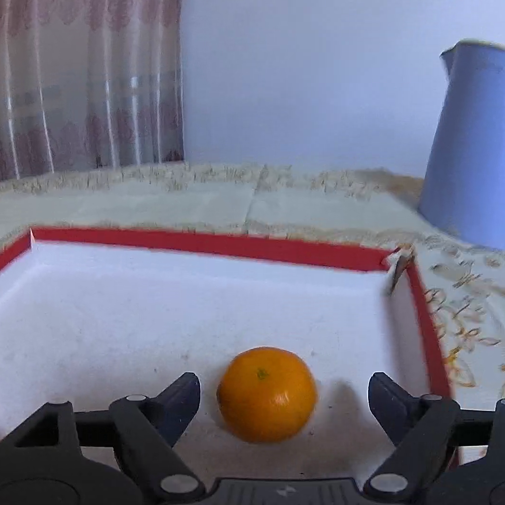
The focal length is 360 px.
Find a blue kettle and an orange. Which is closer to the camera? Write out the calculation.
Blue kettle: pixel (485, 192), depth ≈ 32.0 cm
Orange: pixel (265, 392), depth ≈ 13.8 cm
Depths: 13.8 < 32.0
Closer: orange
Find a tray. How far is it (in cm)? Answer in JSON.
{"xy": [87, 317], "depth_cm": 20.9}
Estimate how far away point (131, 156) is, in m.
1.035
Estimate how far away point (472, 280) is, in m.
0.281
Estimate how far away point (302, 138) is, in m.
0.976
